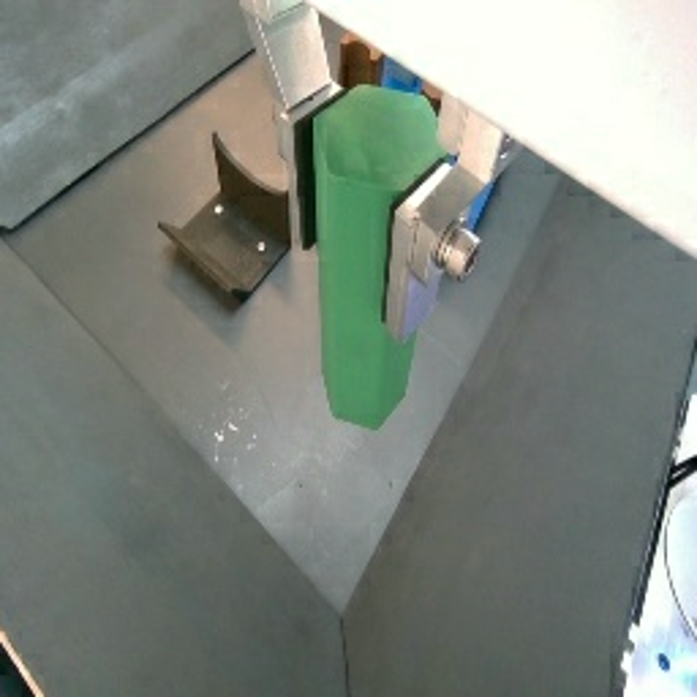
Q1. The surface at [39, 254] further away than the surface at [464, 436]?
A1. Yes

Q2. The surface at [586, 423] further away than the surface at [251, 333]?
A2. No

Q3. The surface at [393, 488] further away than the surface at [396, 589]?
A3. Yes

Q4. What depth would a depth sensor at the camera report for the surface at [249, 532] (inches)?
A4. 15.1 in

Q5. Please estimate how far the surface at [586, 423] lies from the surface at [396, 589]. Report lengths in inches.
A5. 7.4 in

